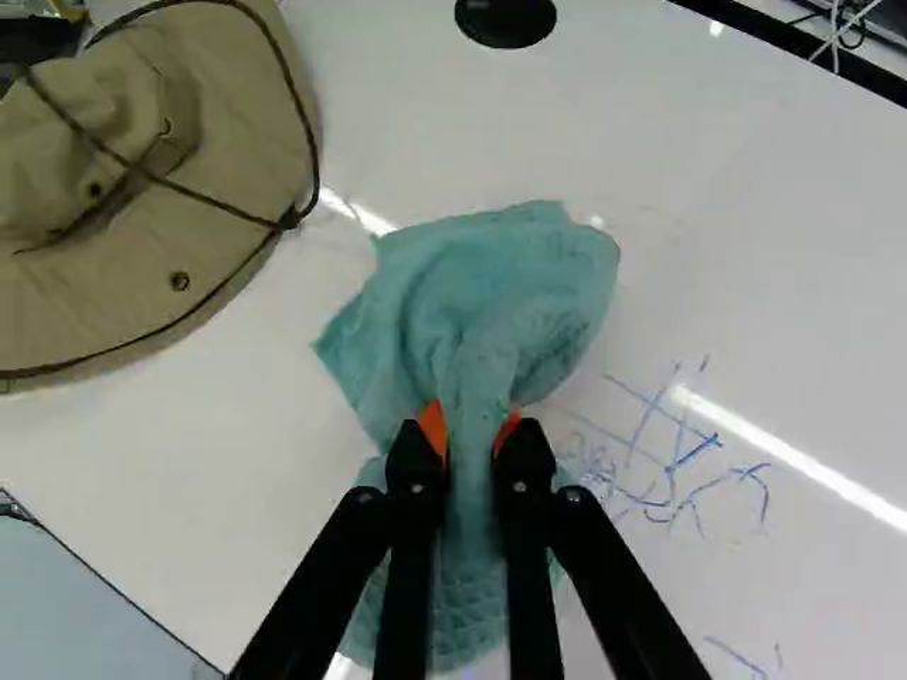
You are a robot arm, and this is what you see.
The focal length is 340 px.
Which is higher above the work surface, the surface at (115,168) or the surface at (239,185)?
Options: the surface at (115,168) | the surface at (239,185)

the surface at (115,168)

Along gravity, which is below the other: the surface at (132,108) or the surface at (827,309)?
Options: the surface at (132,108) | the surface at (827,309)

the surface at (827,309)

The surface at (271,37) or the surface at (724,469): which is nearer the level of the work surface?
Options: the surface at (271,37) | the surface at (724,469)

the surface at (724,469)

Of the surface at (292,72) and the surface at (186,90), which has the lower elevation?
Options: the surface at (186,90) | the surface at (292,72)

the surface at (292,72)

